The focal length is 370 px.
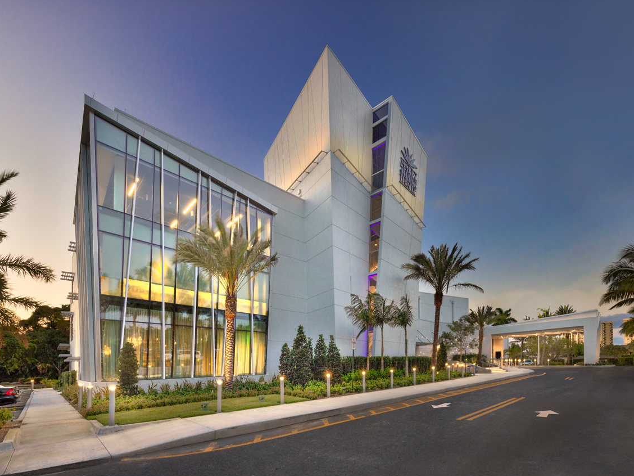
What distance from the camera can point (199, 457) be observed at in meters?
8.11

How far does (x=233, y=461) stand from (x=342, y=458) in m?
2.26

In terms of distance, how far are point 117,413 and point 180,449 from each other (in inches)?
242

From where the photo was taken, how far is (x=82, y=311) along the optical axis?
23894mm

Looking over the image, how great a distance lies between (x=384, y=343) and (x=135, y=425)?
912 inches

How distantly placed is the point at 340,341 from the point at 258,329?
5.94 metres

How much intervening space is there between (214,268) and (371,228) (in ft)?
59.0

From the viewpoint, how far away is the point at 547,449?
8453 mm

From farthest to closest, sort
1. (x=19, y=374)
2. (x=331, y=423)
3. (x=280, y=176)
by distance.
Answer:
(x=19, y=374), (x=280, y=176), (x=331, y=423)

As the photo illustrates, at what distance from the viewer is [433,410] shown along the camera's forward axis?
14.1 m

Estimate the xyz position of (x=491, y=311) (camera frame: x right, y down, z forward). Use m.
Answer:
(25.41, 10.73, 54.57)

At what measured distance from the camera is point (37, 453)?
8518 millimetres

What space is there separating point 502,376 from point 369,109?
88.2ft

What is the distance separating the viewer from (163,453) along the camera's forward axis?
858 centimetres

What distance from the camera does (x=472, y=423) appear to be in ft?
37.8

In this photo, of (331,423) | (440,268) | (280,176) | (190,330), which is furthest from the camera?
(280,176)

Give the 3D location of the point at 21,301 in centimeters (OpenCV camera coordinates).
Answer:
(-1068, 230, 1356)

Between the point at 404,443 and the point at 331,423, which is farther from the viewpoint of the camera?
the point at 331,423

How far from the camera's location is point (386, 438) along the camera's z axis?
9682mm

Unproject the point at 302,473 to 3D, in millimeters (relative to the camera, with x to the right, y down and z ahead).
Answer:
(-277, 4394, 7019)

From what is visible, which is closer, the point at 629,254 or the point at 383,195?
the point at 629,254

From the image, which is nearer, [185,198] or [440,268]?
[185,198]

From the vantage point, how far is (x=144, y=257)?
2063 cm
